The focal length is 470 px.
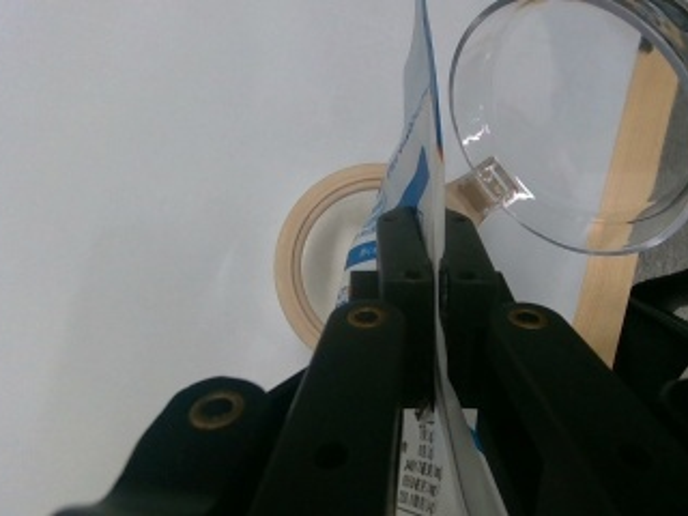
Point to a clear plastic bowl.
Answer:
(588, 119)

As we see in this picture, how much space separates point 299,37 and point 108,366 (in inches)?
8.33

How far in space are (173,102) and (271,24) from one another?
0.073 metres

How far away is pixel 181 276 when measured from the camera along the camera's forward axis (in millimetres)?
261

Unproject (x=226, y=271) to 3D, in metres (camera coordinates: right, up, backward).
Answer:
(-0.063, -0.008, -0.263)

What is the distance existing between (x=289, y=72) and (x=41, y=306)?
7.22 inches

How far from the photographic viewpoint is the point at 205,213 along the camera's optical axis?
0.266 metres

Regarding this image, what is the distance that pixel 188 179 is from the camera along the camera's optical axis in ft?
0.875

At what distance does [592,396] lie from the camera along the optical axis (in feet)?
0.191

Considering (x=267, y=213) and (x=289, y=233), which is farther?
(x=267, y=213)

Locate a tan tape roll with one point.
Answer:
(304, 259)

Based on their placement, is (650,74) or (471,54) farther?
(650,74)

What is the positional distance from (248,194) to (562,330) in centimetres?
21.9

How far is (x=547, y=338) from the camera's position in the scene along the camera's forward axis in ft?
0.232

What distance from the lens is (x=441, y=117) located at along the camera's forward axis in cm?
28.3

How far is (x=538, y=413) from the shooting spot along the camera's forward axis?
5.9cm

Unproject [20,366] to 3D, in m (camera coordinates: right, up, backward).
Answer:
(-0.164, -0.055, -0.253)

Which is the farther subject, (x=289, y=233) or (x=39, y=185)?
(x=39, y=185)

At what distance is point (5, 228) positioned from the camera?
0.259 metres
